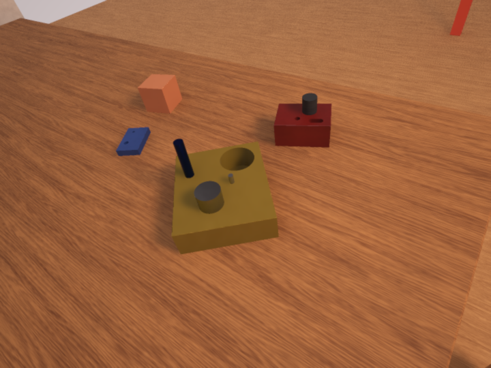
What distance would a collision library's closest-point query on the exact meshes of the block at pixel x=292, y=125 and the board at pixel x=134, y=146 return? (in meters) 0.219 meters
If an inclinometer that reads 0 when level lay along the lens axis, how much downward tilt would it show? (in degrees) 45°
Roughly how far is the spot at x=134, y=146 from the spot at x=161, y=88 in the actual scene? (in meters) 0.120 meters
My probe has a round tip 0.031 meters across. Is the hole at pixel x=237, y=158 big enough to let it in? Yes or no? Yes
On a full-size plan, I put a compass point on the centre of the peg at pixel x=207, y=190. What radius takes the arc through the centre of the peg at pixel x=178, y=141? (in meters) 0.062 meters
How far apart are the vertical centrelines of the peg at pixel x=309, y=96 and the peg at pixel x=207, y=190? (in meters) 0.215 meters
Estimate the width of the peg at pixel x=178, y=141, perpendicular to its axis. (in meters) 0.012 meters
